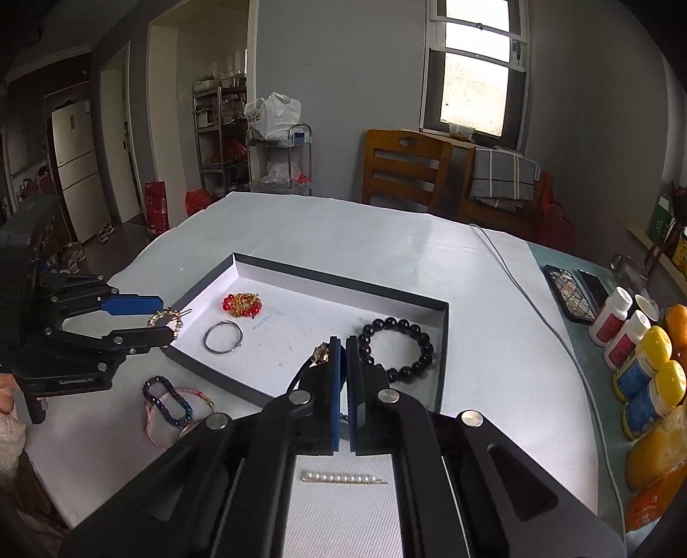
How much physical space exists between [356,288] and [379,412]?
0.798 ft

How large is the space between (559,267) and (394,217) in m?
0.404

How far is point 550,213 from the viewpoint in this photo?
2.709 feet

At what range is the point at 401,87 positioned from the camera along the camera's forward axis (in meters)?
0.981

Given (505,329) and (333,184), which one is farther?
(333,184)

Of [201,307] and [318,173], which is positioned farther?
[318,173]

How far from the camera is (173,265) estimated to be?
39.7 cm

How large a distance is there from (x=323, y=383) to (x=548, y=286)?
49.1 cm

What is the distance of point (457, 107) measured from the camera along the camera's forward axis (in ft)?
3.334

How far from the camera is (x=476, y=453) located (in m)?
0.051

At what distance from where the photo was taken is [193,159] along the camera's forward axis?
210.3cm

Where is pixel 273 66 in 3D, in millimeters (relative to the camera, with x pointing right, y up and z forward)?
(-367, 1174, 1050)

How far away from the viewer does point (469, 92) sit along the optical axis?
95.1 cm

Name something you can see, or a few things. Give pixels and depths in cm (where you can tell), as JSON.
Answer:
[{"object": "thin silver ring", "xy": [222, 338]}, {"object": "pearl hair clip", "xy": [343, 477], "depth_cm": 16.8}]

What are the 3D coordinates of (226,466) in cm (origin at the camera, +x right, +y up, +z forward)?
(-3.2, -5.1, 5.5)

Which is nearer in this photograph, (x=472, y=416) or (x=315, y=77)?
(x=472, y=416)

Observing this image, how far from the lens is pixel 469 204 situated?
103.1 centimetres

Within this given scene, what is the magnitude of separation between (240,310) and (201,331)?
5.7 centimetres
